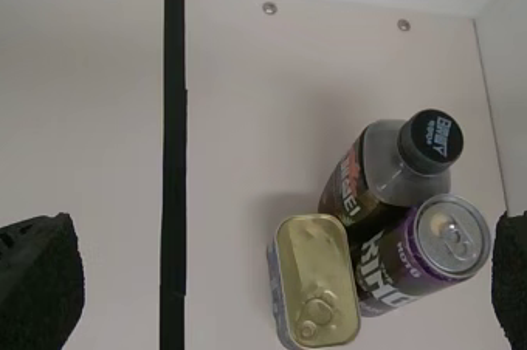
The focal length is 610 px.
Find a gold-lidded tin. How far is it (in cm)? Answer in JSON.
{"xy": [315, 296], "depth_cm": 44.9}
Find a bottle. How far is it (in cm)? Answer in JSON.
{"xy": [397, 164], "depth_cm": 40.4}
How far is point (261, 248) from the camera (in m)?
0.497
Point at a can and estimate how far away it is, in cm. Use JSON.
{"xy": [439, 247], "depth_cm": 37.7}
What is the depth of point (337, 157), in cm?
54.7
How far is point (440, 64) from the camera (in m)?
0.622
